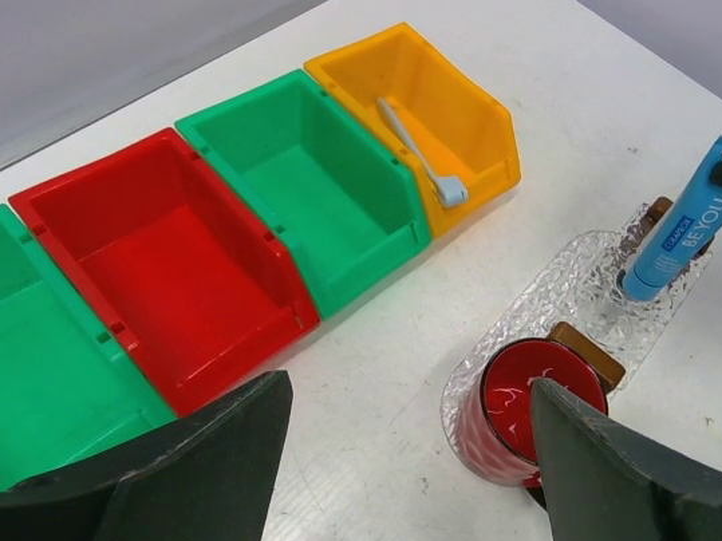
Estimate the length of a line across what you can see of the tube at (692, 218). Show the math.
True span ≈ 3.3 cm
Opposite edges: (673, 204), (714, 234)
Apparent span = √((714 - 673)² + (234 - 204)²) = 51 px
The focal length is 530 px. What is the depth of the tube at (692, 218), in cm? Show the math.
Distance = focal length × true span / apparent span = 530 × 3.3 / 51 = 34.3 cm
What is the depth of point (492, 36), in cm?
63.5
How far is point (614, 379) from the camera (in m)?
0.367
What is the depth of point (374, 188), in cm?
45.0
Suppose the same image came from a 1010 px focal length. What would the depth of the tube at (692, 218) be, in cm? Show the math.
Distance = focal length × true span / apparent span = 1010 × 3.3 / 51 = 65.4 cm
